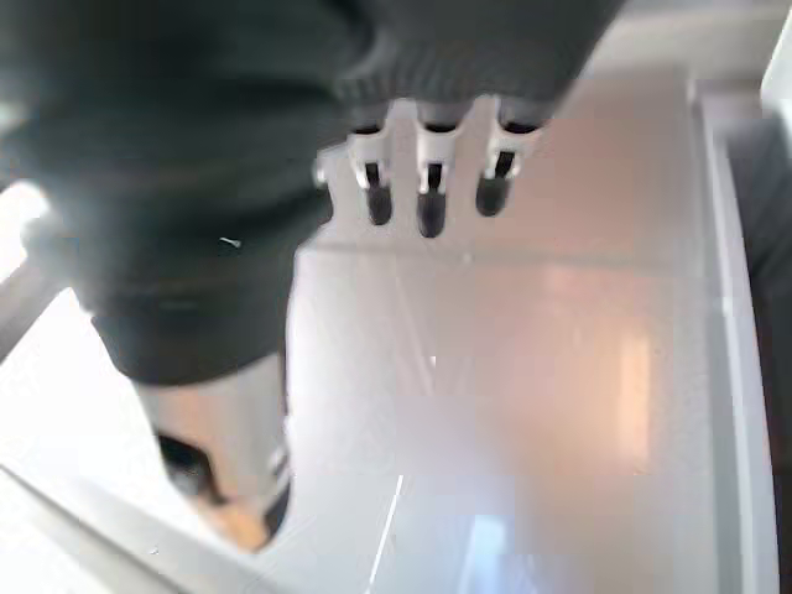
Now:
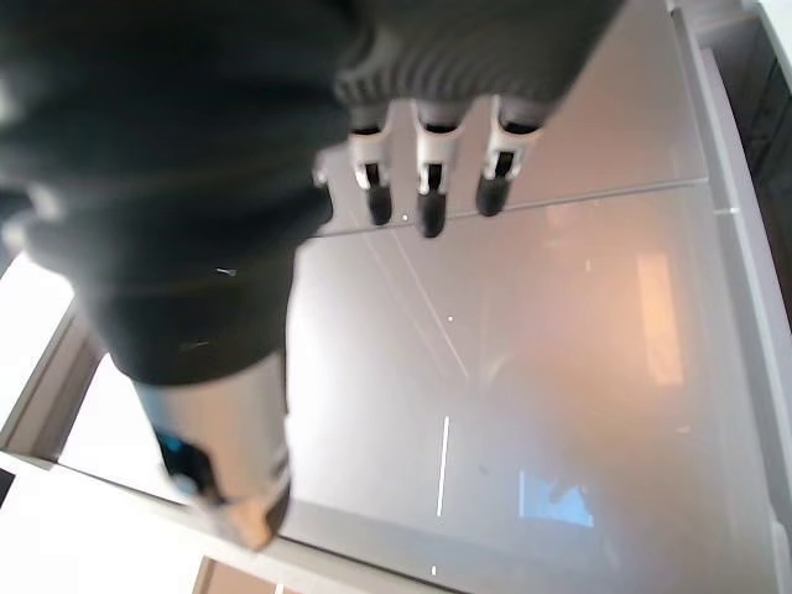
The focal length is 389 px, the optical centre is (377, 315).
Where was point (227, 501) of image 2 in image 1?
on the gripper
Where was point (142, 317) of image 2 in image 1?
on the gripper
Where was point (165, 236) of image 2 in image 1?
on the gripper
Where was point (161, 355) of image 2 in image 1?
on the gripper
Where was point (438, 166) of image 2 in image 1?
on the gripper
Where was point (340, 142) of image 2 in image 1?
on the gripper
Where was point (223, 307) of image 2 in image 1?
on the gripper
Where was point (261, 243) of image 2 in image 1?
on the gripper
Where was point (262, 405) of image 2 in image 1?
on the gripper
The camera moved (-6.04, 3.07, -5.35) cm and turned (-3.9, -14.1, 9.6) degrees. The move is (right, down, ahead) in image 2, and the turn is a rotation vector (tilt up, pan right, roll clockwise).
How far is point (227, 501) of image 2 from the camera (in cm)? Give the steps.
Match in image 1: it moves with the camera, so can't triangulate
Estimated depth ≈ 8.0 cm
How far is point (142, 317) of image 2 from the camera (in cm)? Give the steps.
Match in image 1: it moves with the camera, so can't triangulate
Estimated depth ≈ 5.9 cm
